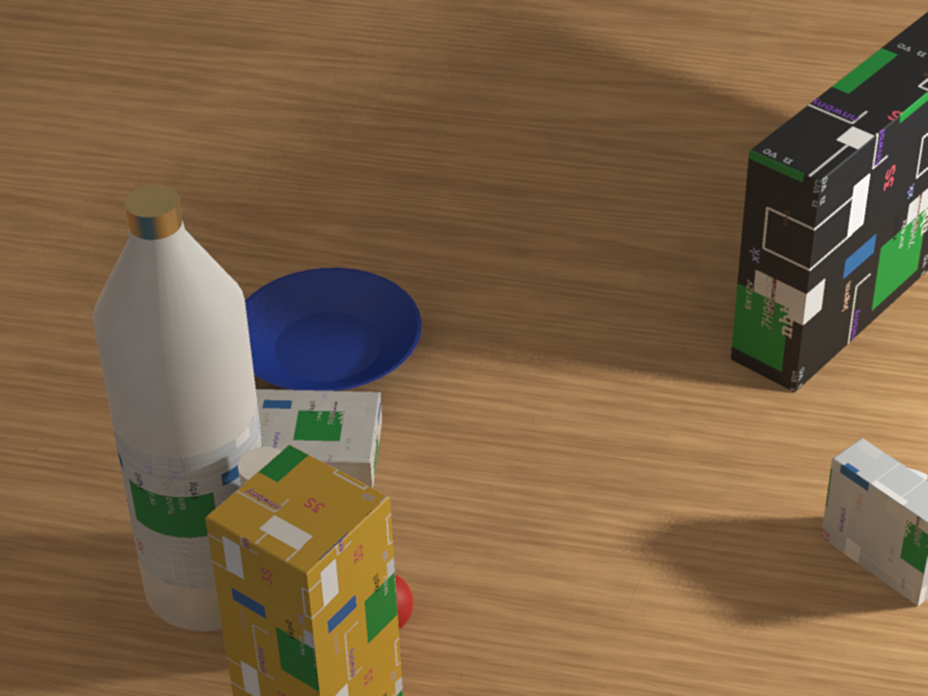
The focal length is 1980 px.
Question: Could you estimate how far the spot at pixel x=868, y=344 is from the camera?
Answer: about 1.46 m

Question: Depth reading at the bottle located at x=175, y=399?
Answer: about 1.14 m

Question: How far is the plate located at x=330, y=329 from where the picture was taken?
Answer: about 1.48 m

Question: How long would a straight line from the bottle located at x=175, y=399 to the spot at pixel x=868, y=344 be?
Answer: about 0.57 m

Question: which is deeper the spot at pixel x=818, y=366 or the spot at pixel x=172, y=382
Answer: the spot at pixel x=818, y=366

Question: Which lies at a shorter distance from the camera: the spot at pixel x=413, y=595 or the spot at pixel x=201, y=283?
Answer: the spot at pixel x=201, y=283

